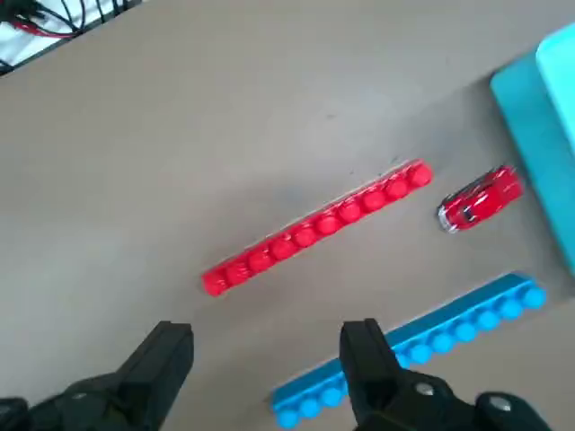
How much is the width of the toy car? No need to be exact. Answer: About 5 centimetres, judging by the image.
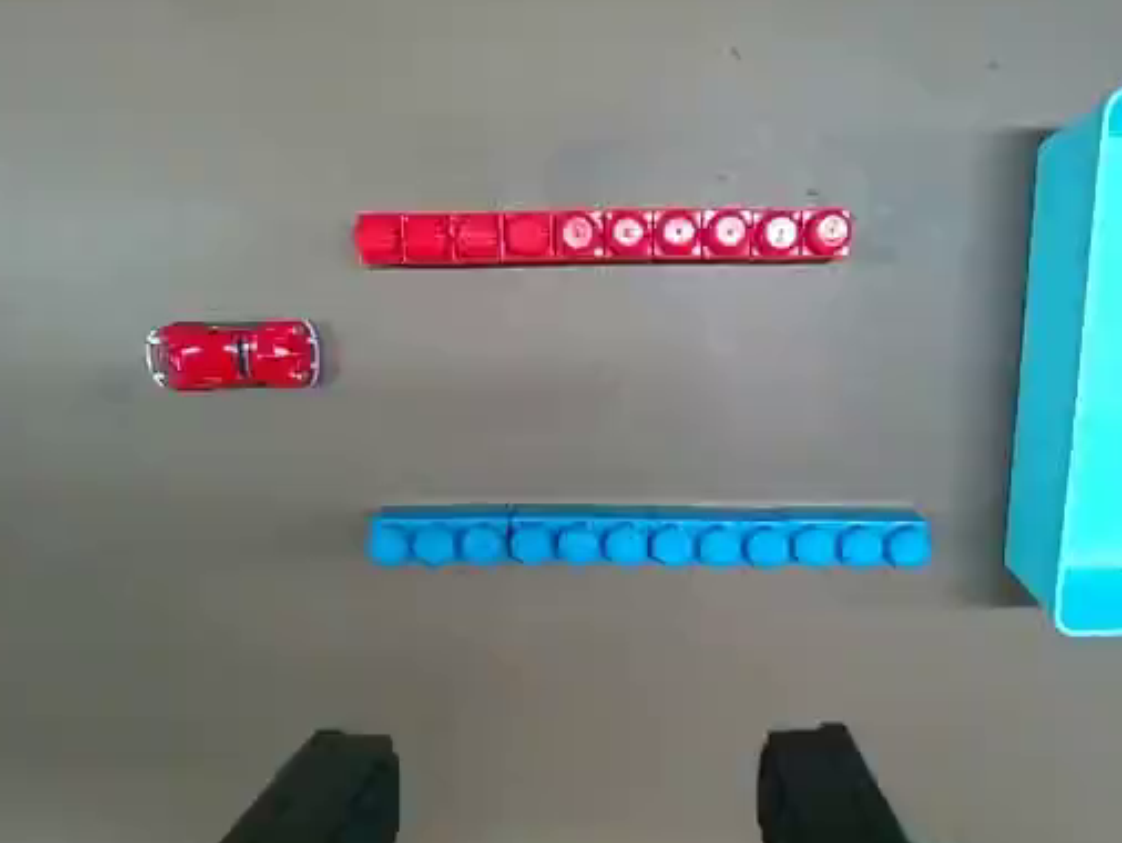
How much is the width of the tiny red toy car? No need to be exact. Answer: About 4 centimetres, judging by the image.
